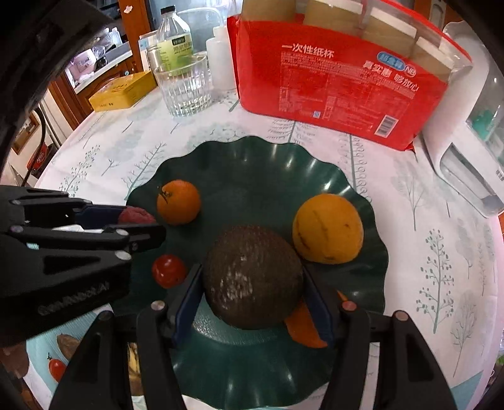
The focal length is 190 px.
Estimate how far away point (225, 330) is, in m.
0.130
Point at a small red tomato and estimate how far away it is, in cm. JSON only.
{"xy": [168, 270], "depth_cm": 12.9}
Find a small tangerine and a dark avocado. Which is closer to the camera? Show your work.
Small tangerine: at (178, 202), depth ~ 14.7 cm
Dark avocado: at (252, 278), depth ~ 9.0 cm
Comparison: 9.0 < 14.7
Answer: dark avocado
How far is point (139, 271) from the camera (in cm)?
14.2
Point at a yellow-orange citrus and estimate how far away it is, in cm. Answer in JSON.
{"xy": [327, 228], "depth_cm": 11.6}
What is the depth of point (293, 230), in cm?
14.2
